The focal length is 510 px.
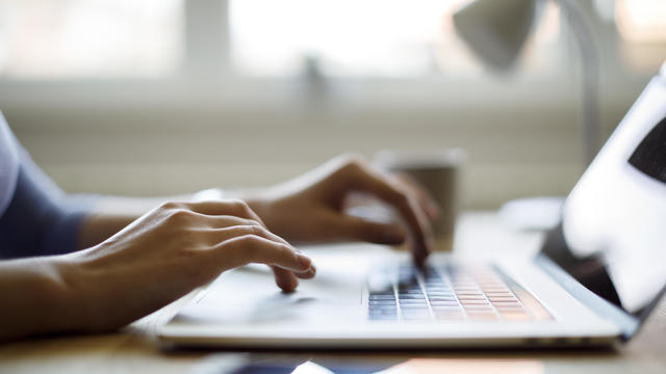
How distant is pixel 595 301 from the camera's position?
393mm

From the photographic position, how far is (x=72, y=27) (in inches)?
56.0

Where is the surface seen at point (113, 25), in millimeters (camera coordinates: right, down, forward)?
(-605, -447, 1420)

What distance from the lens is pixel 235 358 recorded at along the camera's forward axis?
32 centimetres

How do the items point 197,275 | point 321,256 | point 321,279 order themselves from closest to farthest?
point 197,275
point 321,279
point 321,256

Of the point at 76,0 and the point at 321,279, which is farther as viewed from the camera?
the point at 76,0

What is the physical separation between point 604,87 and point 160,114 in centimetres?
115

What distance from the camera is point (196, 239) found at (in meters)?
0.40

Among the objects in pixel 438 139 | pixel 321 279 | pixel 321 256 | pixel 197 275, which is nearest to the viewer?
pixel 197 275

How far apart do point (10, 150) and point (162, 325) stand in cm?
31

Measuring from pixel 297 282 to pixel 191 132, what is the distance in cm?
96

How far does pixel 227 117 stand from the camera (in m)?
1.33

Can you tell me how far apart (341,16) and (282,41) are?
176 mm

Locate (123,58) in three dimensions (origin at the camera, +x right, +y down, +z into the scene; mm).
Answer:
(-579, -355, 1419)

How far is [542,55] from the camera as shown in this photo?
1421 mm

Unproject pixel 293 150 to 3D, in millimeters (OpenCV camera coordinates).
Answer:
(-100, -95, 1316)

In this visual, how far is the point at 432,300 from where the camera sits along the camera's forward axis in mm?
419

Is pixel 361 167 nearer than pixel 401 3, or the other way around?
pixel 361 167

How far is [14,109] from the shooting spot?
52.4 inches

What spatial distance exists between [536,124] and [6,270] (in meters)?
1.21

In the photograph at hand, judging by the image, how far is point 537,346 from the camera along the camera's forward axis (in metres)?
0.33

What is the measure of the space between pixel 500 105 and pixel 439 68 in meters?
0.21

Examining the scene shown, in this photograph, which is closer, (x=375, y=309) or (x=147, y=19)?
(x=375, y=309)
